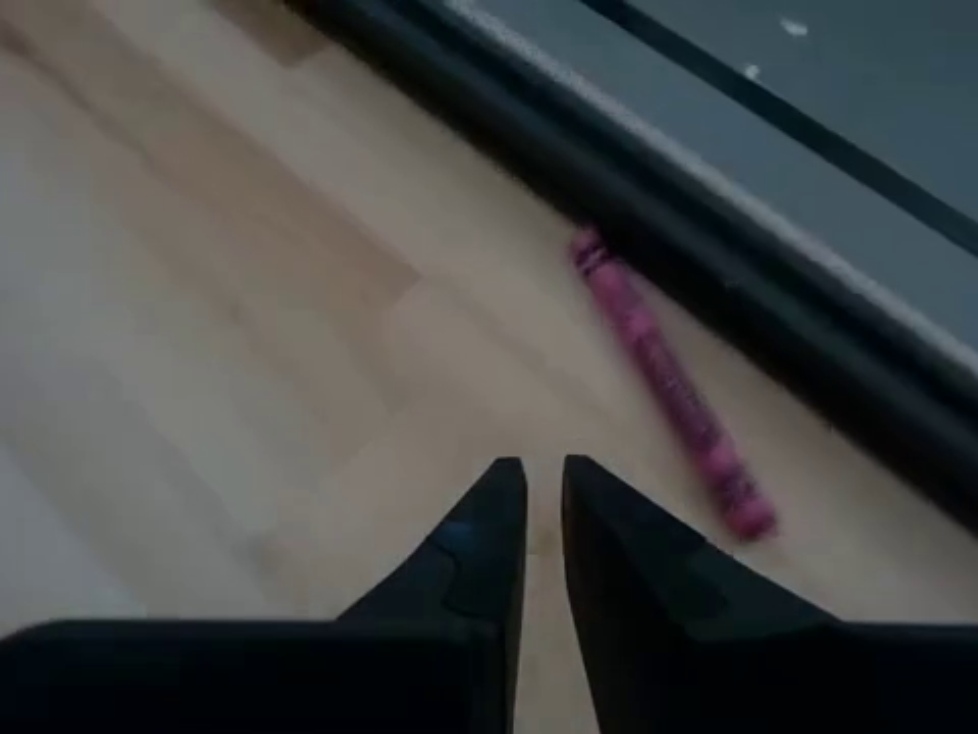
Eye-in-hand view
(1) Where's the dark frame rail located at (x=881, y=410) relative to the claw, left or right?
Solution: right
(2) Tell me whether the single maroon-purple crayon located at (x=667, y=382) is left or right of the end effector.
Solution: right
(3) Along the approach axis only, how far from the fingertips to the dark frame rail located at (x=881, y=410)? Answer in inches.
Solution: 1.5
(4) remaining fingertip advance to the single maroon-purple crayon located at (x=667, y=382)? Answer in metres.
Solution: 0.049
